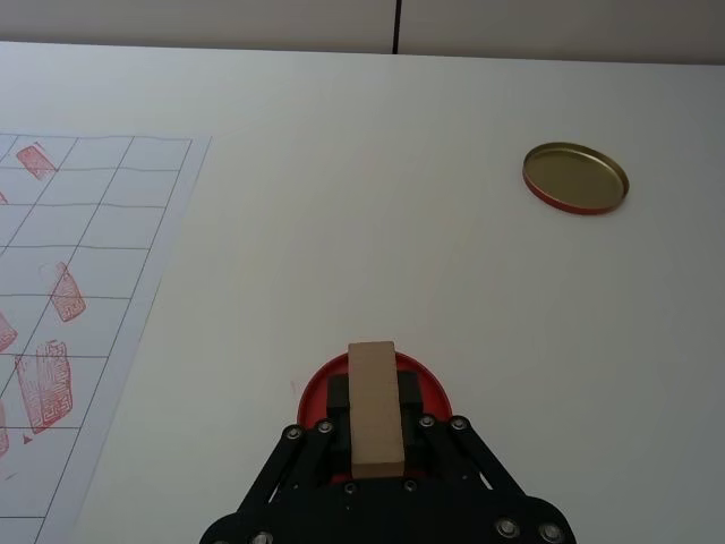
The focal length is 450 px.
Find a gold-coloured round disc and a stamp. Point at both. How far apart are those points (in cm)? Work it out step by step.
Gold-coloured round disc: at (574, 176), depth ≈ 29.2 cm
Stamp: at (377, 414), depth ≈ 15.3 cm
Gap across the image ≈ 17.5 cm
Depth gap = 29.2 - 15.3 = 13.9 cm
Total distance = √(gap across the image² + depth gap²) = √(17.5² + 13.9²) = 22.3 cm
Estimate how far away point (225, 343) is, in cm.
21.4
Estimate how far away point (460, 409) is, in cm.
19.8
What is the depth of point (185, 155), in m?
0.296
